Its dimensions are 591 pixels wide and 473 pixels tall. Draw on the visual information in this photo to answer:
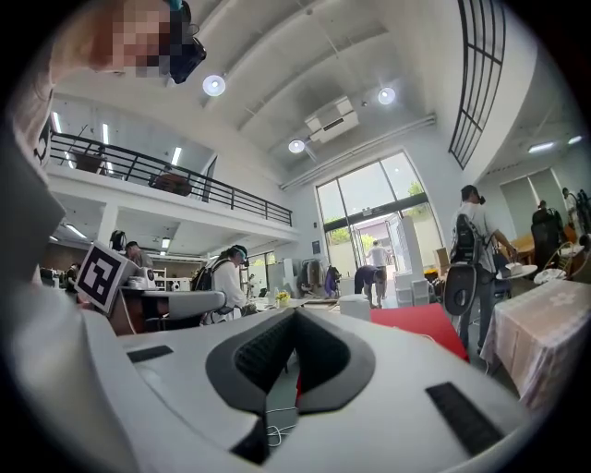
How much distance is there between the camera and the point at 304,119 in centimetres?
330.1

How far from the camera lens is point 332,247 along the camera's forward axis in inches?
164.19

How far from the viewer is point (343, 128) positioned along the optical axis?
316.3 centimetres

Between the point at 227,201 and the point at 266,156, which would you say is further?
the point at 266,156

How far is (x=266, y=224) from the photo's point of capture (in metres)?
3.68

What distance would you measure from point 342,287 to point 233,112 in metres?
5.53

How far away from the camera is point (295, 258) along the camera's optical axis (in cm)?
447.8

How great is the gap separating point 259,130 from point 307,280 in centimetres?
456.5

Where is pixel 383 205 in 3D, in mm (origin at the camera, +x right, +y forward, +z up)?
(2429, 3424, 816)

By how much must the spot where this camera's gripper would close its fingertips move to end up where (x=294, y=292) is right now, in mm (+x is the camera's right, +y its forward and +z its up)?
(-29, 3722, -1589)

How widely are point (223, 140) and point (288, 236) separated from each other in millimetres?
3385

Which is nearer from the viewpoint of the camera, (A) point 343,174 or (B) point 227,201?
(B) point 227,201

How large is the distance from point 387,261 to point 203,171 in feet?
19.45

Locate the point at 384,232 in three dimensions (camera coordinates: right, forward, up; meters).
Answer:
(2.480, 3.494, 0.079)

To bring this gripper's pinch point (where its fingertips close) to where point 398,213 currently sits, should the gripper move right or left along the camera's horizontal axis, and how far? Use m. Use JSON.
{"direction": "right", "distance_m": 2.776}

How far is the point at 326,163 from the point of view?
3.98 meters

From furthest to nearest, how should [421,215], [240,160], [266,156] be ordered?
[266,156] → [240,160] → [421,215]

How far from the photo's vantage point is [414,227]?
86.67 inches

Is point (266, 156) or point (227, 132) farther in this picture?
point (266, 156)

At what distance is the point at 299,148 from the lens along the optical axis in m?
3.49

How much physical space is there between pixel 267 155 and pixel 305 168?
4.490 ft

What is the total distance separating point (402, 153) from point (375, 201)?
1.75 meters

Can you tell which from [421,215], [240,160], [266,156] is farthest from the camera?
[266,156]

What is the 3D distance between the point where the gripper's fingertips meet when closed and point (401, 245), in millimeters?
3500

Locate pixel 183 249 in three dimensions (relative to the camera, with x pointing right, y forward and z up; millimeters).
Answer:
(-3790, 3967, -498)

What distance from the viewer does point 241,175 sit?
3.60 m

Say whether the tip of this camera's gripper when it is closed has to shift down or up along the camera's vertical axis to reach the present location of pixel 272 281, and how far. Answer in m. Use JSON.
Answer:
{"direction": "down", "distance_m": 1.440}
